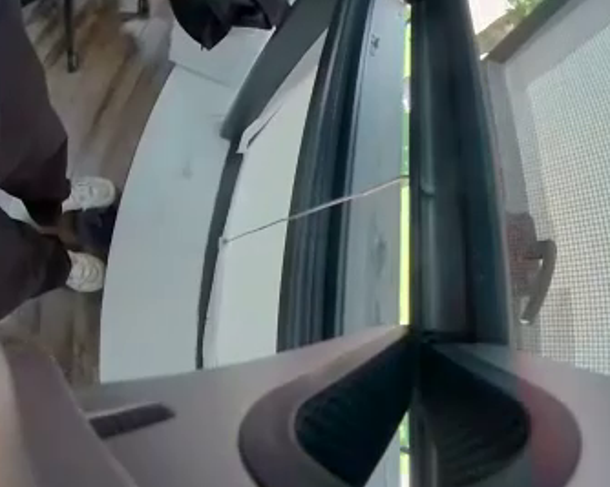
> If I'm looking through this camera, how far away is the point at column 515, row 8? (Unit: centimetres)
26.3 centimetres
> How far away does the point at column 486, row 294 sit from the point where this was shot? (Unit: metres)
0.093 metres
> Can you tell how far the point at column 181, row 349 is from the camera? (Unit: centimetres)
93.7 centimetres
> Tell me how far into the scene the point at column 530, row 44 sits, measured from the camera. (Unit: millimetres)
289 millimetres
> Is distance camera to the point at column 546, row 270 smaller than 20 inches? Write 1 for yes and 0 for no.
1
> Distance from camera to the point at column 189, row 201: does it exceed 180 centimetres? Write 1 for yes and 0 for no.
0
